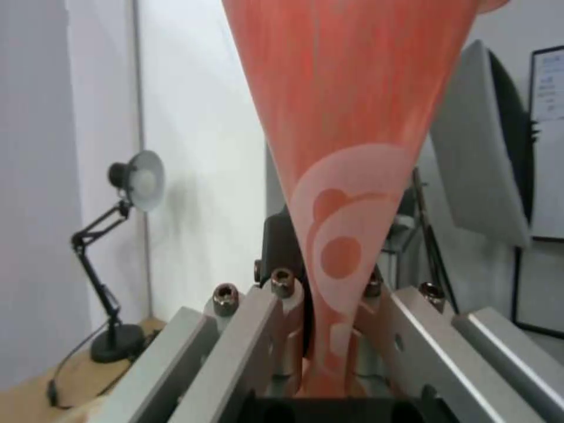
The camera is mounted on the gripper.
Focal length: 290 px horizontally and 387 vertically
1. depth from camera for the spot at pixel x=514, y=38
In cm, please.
202.8
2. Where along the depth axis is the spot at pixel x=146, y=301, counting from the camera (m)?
1.025
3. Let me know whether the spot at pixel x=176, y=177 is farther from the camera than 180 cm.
no
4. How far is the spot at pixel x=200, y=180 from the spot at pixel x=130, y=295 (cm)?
47.5
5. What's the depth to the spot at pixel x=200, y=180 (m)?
0.846
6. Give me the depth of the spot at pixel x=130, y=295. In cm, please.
104.3
